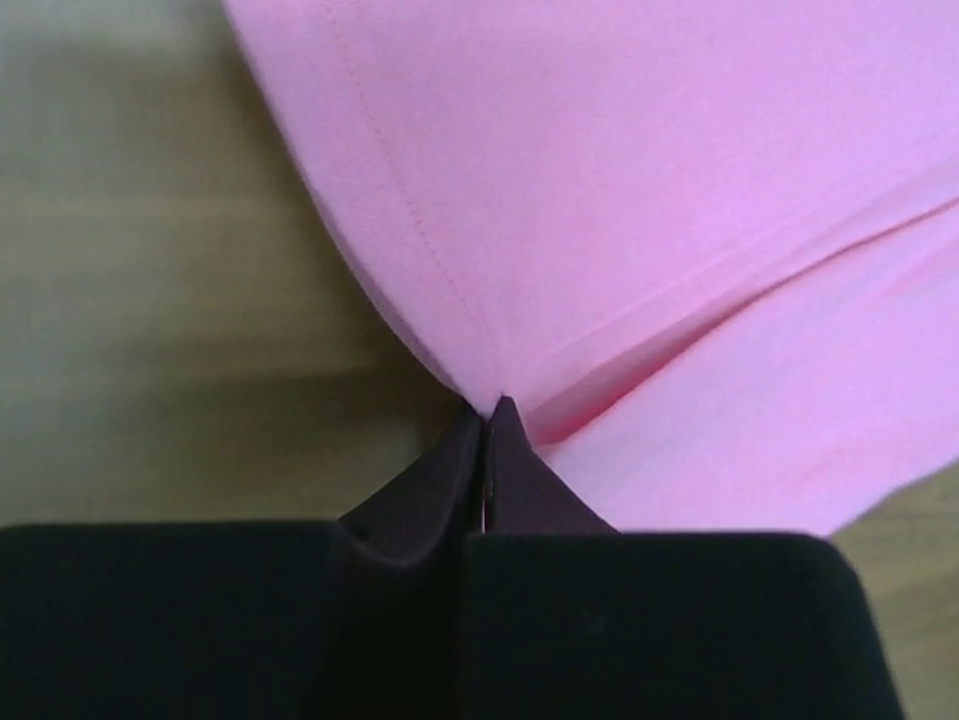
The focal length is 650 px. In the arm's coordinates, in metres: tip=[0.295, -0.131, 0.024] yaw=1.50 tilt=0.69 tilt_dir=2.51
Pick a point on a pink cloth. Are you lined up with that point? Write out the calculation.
Pink cloth: at (682, 188)
Spot straight below the gripper: (476, 387)
Error right in the picture ≈ 0.055 m
Error up in the picture ≈ 0.045 m
Picture right, in the arm's axes = (cos(yaw), sin(yaw)) = (cos(1.50), sin(1.50)) = (0.071, 0.997)
Picture up, in the arm's axes = (-sin(yaw), cos(yaw)) = (-0.997, 0.071)
Move = error right × picture right + error up × picture up = 0.055 × (0.071, 0.997) + 0.045 × (-0.997, 0.071) = (-0.041, 0.058) m
Target = tip + move = (0.295, -0.131) + (-0.041, 0.058) = (0.254, -0.073) m
Distance to move = √((-0.041)² + 0.058²) = 0.071 m
Lined up (within 0.02 m)? 0.071 ≥ 0.02, so no
